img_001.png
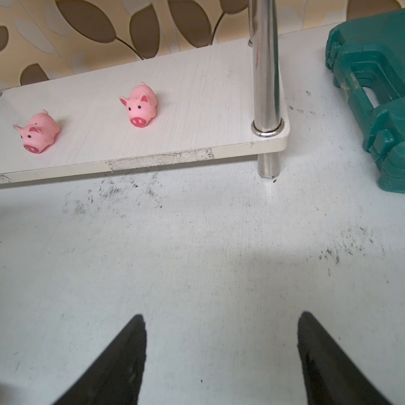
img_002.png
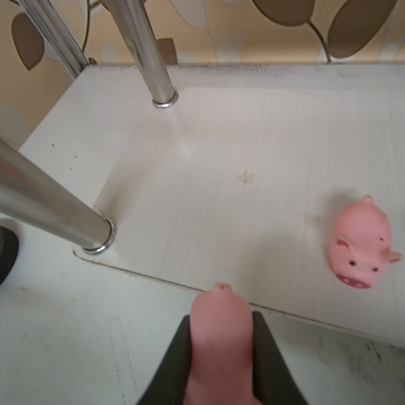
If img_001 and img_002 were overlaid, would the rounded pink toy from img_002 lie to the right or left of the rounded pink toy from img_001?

Right.

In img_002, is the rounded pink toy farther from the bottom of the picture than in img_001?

No.

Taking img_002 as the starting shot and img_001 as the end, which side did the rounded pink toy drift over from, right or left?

Right.

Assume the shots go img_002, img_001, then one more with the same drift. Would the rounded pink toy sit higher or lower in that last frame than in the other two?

Higher.

